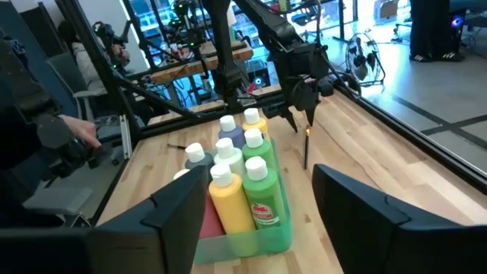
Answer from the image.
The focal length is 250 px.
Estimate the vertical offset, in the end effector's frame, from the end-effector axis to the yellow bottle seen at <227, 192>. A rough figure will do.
Down 14cm.
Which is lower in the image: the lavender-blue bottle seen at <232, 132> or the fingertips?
The fingertips.
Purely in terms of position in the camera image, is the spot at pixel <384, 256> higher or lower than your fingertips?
Lower.
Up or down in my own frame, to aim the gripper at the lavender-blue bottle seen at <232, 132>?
Down.
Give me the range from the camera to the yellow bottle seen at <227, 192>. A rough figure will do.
34cm.
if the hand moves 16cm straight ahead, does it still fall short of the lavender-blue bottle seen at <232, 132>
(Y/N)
Y.
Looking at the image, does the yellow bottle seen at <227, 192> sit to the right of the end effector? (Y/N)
N.
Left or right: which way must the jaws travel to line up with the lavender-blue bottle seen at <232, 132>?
Left.
